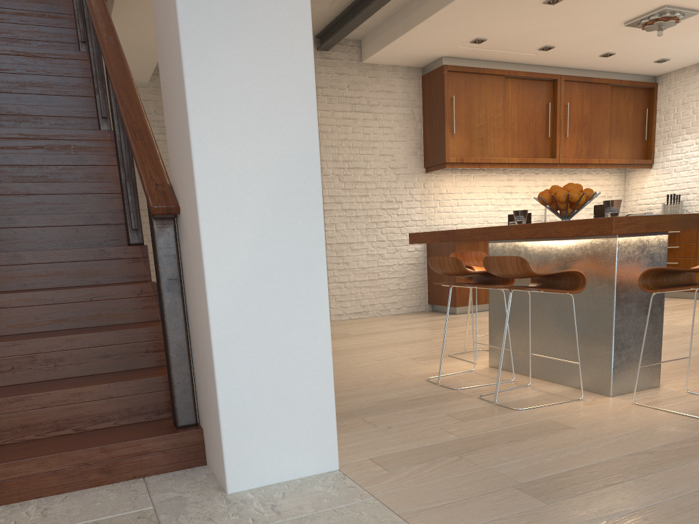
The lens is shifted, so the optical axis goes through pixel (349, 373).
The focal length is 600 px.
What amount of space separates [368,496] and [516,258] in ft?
4.87

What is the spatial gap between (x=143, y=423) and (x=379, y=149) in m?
5.20

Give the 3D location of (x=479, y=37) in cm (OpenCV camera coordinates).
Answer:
(130, -334, 594)

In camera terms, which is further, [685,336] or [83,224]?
[685,336]

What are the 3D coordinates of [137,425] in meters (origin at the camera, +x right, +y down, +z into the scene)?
(-0.90, 0.22, 2.54)

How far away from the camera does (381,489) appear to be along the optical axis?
2130mm

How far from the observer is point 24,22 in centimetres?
482

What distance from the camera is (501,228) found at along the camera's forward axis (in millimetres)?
3148

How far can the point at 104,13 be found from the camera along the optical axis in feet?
10.9

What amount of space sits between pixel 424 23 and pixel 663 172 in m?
4.29

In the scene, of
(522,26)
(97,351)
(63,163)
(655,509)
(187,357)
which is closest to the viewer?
(655,509)

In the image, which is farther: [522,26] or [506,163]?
[506,163]

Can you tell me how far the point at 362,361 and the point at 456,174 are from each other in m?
3.83

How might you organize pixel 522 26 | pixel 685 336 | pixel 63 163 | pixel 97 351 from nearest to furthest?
pixel 97 351
pixel 63 163
pixel 685 336
pixel 522 26

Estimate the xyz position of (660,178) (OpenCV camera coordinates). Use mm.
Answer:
(4160, -2603, 7961)

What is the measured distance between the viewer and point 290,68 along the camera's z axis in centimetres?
200

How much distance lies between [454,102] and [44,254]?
5.15m

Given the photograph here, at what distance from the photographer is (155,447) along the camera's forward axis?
2.37 meters

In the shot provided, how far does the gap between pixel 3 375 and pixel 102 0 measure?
235cm

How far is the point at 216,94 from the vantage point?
1.92 meters

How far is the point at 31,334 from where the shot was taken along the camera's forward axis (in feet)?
8.95

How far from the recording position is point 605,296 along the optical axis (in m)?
3.09

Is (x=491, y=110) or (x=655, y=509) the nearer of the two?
(x=655, y=509)
